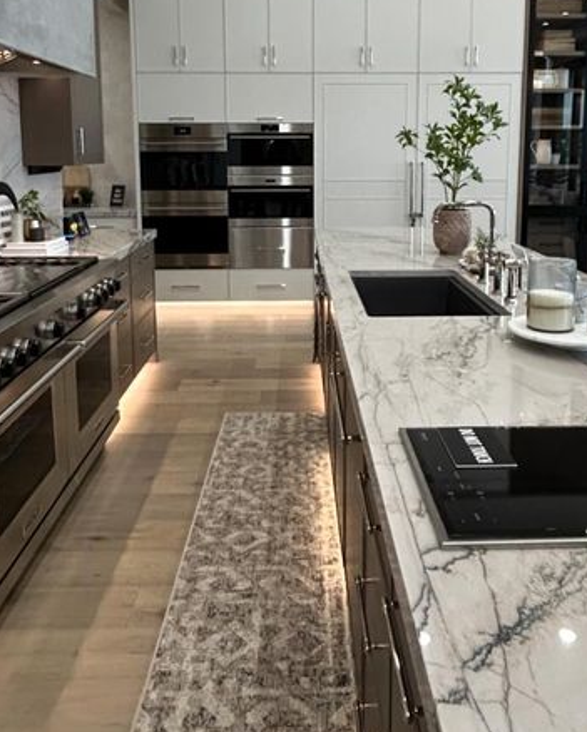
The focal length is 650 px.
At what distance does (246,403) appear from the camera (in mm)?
3576

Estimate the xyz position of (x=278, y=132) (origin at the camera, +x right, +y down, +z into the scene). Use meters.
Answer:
(-0.11, -1.80, 4.71)

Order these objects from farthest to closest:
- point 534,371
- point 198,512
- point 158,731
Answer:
point 198,512, point 158,731, point 534,371

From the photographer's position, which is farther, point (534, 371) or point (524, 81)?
point (524, 81)

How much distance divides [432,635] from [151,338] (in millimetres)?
3446

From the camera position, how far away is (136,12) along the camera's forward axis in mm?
4411

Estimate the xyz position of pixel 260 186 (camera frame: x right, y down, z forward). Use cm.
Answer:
(-26, -142, 486)

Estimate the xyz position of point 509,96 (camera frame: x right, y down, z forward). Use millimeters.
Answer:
(1647, -2070, 4599)

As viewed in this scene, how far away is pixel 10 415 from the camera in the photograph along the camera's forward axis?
1874mm

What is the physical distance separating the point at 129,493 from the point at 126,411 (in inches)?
32.3

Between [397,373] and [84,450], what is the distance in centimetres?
170

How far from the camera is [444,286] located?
249 centimetres

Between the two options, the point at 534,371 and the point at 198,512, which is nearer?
the point at 534,371

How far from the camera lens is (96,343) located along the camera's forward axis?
269cm

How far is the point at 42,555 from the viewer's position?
95.1 inches

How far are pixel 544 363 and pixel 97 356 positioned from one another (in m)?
1.91

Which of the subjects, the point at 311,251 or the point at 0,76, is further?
the point at 311,251

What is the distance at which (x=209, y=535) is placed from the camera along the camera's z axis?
248 centimetres

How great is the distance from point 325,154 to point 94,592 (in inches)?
139

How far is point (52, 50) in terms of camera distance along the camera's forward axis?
2.24 metres

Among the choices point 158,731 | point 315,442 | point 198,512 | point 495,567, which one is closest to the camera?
point 495,567

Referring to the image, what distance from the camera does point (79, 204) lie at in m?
4.52

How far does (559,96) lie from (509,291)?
3663 mm
